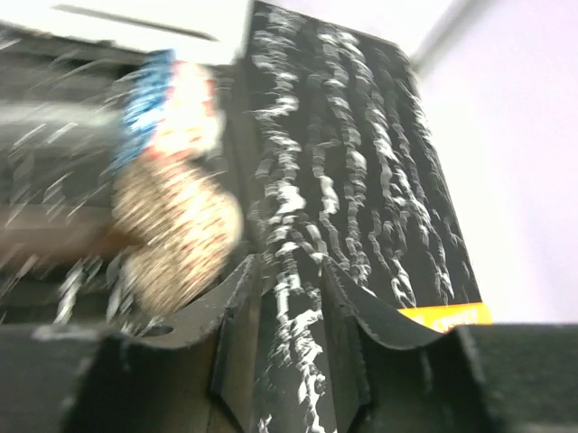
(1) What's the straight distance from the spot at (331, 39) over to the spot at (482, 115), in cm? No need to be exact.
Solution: 27 cm
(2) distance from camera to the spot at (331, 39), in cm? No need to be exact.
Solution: 59 cm
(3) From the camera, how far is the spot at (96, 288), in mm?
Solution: 301 mm
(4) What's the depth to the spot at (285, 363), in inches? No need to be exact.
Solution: 13 in
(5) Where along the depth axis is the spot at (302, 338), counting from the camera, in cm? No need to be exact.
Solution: 35 cm
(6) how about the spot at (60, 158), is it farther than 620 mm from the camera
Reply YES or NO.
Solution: NO
